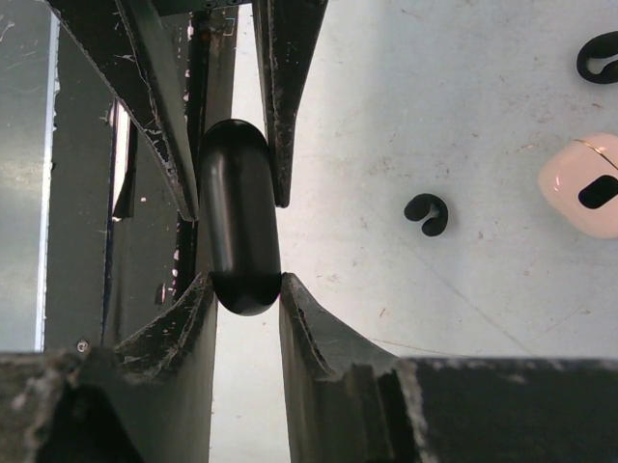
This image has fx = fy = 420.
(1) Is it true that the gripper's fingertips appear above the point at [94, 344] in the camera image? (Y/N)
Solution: Y
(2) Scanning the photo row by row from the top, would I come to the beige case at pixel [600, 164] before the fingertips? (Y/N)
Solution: Y
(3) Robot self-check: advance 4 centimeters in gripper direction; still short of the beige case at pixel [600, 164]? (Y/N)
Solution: Y
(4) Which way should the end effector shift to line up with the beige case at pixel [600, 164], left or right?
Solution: right
